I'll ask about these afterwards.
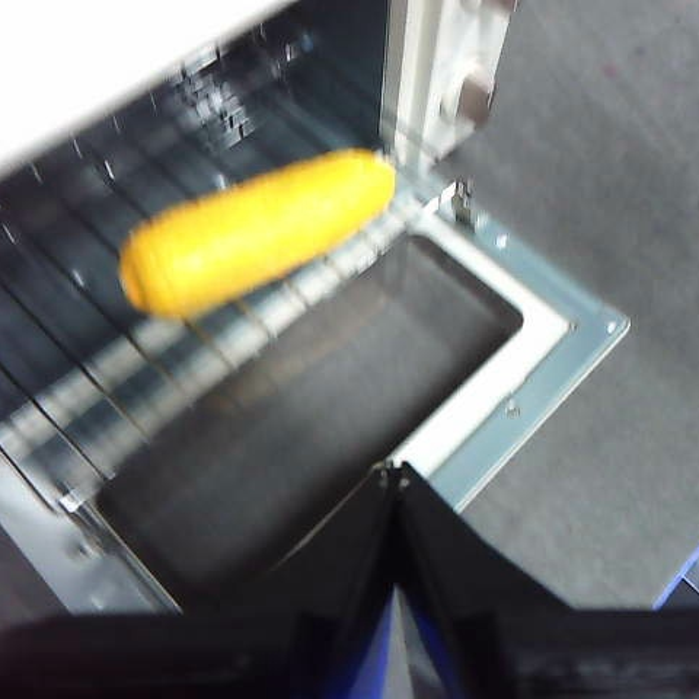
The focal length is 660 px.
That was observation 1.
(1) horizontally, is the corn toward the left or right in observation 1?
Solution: Left.
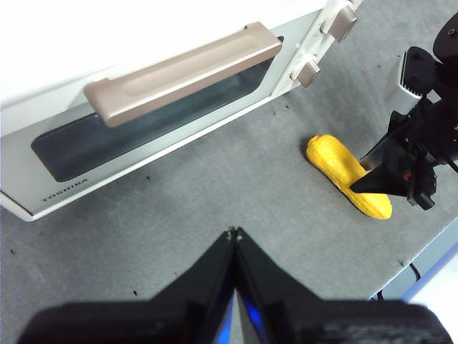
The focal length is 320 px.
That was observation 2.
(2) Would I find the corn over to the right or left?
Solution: Right.
